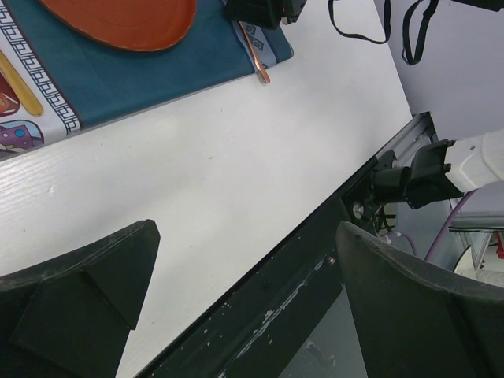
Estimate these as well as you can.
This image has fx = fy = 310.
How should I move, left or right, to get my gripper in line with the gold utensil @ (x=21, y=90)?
left
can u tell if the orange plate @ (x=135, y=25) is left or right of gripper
left
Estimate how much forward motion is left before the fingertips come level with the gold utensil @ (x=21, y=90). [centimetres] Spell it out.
fourteen centimetres
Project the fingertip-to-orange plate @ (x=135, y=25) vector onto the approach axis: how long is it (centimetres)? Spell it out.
twenty-five centimetres
